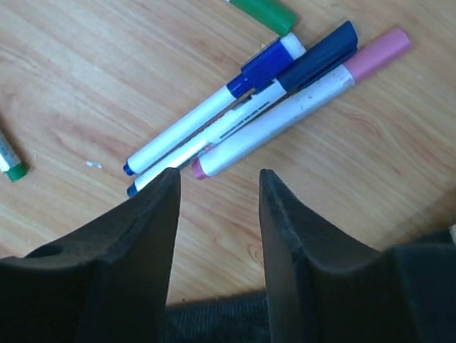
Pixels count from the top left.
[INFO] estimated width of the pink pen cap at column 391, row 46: 1 centimeter
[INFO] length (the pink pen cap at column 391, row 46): 3 centimeters
